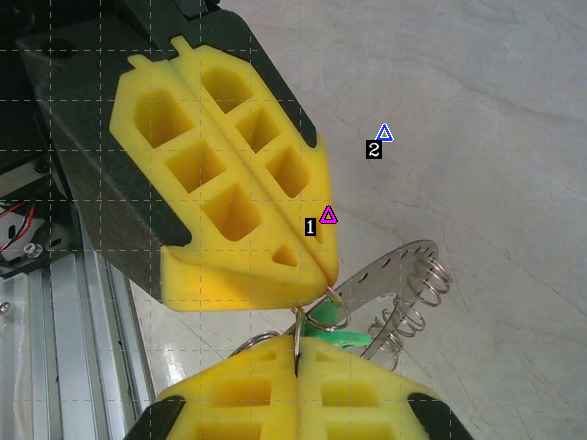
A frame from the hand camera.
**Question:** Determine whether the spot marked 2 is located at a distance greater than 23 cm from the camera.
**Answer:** Yes

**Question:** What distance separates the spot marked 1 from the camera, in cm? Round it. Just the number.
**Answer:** 9

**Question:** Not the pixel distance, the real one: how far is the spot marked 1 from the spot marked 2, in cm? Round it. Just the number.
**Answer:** 27

